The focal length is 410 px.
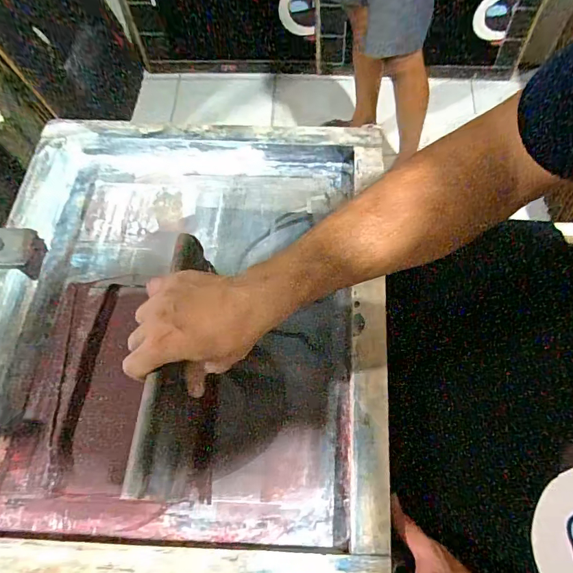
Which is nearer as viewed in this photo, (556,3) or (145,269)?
(145,269)

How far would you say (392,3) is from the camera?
111.4 centimetres

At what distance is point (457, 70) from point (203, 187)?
1600mm

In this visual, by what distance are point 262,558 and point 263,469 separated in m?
0.087

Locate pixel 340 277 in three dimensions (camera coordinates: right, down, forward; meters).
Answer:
(0.044, -0.005, 0.333)

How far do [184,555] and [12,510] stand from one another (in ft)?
0.649

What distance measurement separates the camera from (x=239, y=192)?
607mm

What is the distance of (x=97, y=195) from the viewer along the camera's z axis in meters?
0.616

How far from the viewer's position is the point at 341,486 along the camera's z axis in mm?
393

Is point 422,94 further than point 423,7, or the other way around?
point 422,94

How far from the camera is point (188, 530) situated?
38.2 centimetres

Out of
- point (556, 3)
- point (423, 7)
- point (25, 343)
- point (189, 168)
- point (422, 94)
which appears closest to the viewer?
point (25, 343)

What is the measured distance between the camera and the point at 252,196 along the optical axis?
0.600 meters

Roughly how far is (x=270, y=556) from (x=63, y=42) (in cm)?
188.3

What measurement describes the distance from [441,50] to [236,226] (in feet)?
4.933

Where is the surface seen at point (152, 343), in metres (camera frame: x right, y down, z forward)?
(-0.108, 0.048, 0.338)

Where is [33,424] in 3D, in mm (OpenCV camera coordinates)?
(-277, 155, 452)

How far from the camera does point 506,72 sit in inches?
72.52

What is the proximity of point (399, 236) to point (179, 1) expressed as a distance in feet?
6.178

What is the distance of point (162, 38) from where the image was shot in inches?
76.98

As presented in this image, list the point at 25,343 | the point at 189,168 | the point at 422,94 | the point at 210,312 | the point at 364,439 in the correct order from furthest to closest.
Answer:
the point at 422,94 > the point at 189,168 > the point at 25,343 > the point at 364,439 > the point at 210,312

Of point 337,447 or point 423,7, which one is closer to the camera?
point 337,447

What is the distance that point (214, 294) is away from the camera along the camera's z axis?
34.2 centimetres
